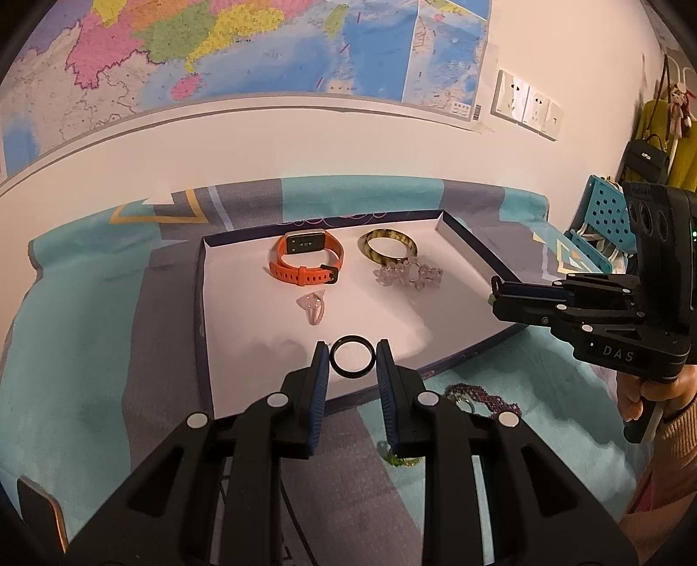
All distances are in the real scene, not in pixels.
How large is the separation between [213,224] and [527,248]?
46.5 cm

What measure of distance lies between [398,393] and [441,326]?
157 mm

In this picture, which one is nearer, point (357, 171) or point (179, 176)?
point (179, 176)

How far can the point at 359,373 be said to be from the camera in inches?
4.84

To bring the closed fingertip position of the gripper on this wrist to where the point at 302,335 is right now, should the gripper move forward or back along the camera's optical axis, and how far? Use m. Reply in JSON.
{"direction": "forward", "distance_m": 0.070}

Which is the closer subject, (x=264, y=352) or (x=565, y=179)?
(x=264, y=352)

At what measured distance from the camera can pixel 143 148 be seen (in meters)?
0.22

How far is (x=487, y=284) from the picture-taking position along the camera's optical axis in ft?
0.92

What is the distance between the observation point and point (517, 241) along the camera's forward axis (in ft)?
1.22

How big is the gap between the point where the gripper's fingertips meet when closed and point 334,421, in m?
0.06

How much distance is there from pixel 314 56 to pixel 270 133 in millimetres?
111

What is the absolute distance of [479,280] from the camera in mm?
283

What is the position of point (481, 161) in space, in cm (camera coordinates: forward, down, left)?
(40.9, -21.6, -23.7)

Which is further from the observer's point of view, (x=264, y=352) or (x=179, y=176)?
(x=179, y=176)

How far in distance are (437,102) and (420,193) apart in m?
0.15

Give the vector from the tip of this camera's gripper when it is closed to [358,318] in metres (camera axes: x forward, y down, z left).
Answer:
(0.091, -0.003, -0.007)

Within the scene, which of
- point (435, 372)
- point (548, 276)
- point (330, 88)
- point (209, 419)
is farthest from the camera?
point (548, 276)

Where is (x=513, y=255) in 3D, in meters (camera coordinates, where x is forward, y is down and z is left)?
(0.337, -0.036, -0.238)

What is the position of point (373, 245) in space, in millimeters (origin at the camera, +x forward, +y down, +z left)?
(303, -40, -26)

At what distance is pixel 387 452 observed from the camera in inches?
5.67

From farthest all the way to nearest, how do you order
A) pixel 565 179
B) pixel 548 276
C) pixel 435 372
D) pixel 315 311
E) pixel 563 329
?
pixel 565 179 > pixel 548 276 > pixel 315 311 > pixel 435 372 > pixel 563 329

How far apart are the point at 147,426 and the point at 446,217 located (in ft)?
1.26

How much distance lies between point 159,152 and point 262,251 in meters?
0.19

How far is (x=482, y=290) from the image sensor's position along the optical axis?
27.0 cm

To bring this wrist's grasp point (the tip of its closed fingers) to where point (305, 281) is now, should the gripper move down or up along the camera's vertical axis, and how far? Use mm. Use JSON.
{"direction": "up", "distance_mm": 34}

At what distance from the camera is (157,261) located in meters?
0.23

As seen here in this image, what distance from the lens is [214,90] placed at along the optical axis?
0.711 feet
